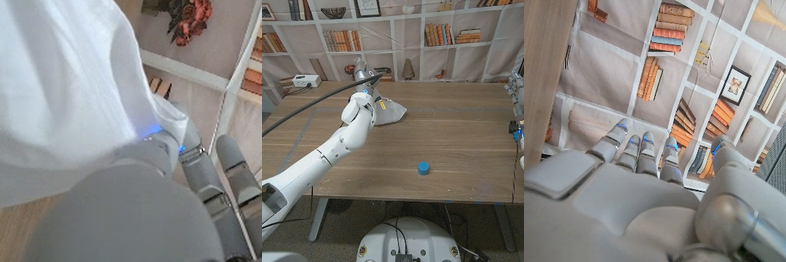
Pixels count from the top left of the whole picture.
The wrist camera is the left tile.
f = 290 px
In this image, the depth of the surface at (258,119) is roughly 412mm.
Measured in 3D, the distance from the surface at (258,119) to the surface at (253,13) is 146mm.
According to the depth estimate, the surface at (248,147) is 416mm from the camera.
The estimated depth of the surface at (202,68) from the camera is 458mm.
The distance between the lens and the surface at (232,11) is 448mm.
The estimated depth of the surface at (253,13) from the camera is 433mm.
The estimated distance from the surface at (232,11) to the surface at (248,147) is 192mm.
